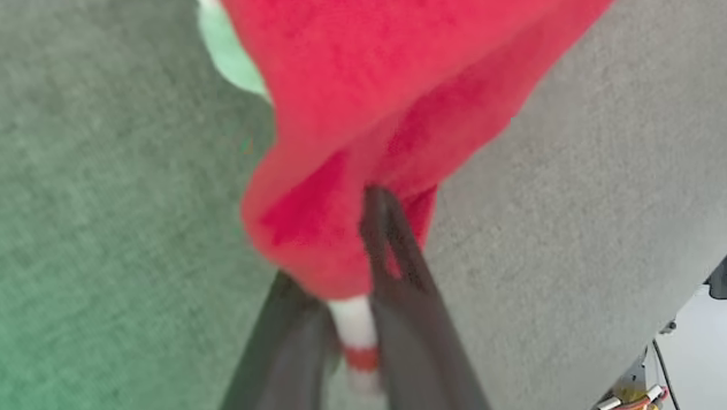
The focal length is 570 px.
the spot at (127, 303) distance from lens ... 10.2 centimetres
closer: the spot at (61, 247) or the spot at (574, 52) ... the spot at (61, 247)
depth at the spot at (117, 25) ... 8.8 centimetres
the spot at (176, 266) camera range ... 10.5 centimetres
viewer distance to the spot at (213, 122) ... 10.0 centimetres
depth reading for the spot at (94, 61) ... 8.8 centimetres
